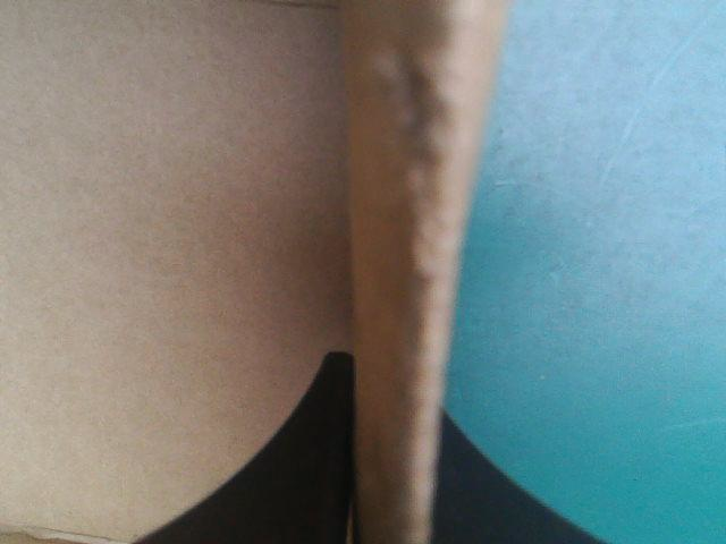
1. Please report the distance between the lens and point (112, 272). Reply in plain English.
Approximately 14.2 cm.
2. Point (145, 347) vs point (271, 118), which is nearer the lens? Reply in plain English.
Point (271, 118) is the nearer one.
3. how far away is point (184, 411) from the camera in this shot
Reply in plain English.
Roughly 15.5 cm from the viewpoint.
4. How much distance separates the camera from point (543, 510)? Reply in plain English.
I'd say 6.7 cm.
